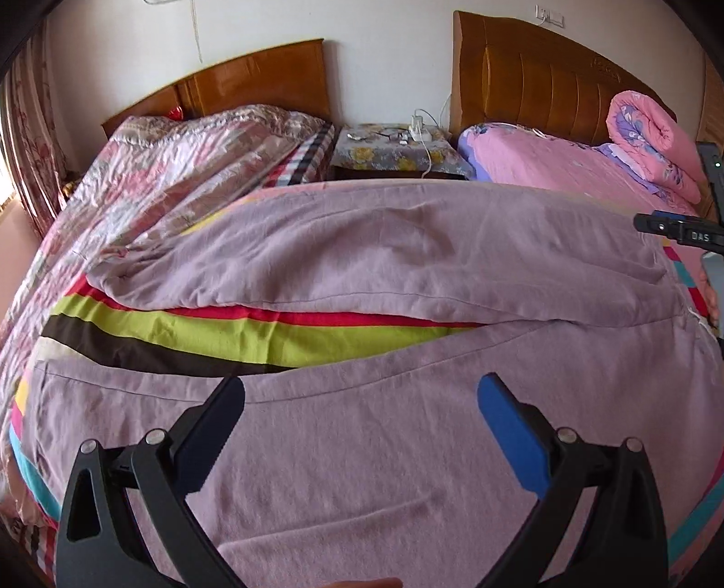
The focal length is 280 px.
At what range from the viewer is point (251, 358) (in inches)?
8.17

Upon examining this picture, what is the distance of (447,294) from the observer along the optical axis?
0.693 feet

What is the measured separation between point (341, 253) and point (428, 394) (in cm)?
14.6

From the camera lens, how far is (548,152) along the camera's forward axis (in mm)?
790

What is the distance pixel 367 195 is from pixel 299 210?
8.9cm

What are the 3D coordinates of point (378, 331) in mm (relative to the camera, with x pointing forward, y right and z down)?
(222, 13, 30)

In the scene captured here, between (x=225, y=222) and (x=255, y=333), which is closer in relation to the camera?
(x=255, y=333)

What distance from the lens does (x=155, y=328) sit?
0.741 feet

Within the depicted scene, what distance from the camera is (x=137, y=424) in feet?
0.535

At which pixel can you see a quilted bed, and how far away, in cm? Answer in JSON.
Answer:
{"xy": [190, 171], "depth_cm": 74.3}

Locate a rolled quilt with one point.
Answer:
[651,135]

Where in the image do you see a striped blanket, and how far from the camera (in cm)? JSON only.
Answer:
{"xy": [254, 336], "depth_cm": 22.0}

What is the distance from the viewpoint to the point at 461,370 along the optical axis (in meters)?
0.192

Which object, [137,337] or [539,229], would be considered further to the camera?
[539,229]

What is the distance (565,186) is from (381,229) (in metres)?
0.718

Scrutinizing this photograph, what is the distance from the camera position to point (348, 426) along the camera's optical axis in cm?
17.3

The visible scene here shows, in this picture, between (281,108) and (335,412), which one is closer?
(335,412)

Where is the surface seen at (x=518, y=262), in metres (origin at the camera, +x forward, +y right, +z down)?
(0.261, 0.163, -0.033)

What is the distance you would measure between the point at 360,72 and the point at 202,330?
1380mm

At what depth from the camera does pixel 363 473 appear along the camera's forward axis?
153mm
